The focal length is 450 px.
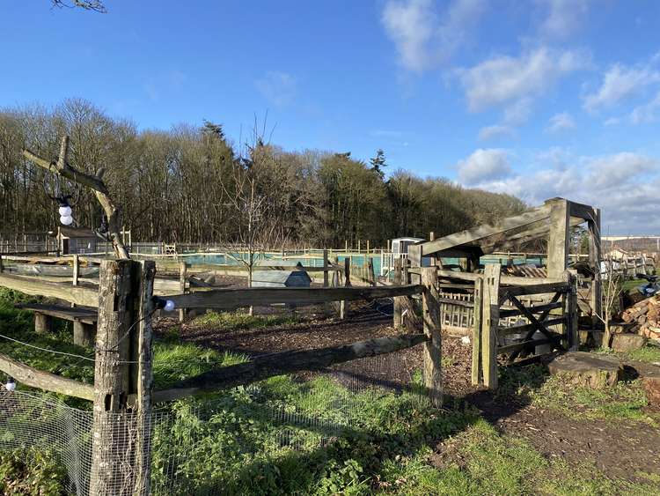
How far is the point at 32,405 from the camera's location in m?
3.93

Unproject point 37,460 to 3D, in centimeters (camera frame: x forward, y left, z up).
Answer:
(314, 205, -149)

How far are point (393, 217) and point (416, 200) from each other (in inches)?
153

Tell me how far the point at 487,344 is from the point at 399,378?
4.04 ft

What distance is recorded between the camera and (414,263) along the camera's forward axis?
9.85 meters

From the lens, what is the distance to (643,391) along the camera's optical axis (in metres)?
5.68

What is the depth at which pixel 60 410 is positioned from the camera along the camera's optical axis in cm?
353

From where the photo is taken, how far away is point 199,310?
33.2 feet

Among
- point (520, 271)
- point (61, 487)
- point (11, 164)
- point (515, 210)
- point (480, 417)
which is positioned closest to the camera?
point (61, 487)

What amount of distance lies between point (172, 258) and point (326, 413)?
2973 cm

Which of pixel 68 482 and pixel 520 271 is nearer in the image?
pixel 68 482

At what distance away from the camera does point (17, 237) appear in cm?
3709

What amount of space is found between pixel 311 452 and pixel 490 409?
256 centimetres

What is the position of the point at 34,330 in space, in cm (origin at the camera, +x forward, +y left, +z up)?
(777, 511, -143)

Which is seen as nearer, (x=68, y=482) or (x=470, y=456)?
(x=68, y=482)

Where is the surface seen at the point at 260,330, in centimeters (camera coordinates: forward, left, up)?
(892, 137, -164)

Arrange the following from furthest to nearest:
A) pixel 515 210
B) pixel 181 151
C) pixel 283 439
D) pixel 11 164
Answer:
pixel 515 210
pixel 181 151
pixel 11 164
pixel 283 439

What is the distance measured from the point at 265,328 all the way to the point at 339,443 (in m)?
5.70

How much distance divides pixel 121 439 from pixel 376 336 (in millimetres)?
6867

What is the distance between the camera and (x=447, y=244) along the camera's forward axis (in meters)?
9.48

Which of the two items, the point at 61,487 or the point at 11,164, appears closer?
the point at 61,487

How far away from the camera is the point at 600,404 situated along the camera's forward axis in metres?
5.24

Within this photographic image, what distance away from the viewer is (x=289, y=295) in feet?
11.2
